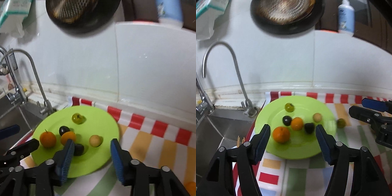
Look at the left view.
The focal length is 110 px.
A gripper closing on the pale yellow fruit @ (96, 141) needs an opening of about 0.028 m.
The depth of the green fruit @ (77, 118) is 0.284 m.
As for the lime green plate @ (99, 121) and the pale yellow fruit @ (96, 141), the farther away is the lime green plate.
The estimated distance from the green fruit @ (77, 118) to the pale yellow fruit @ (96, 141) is 0.089 m.
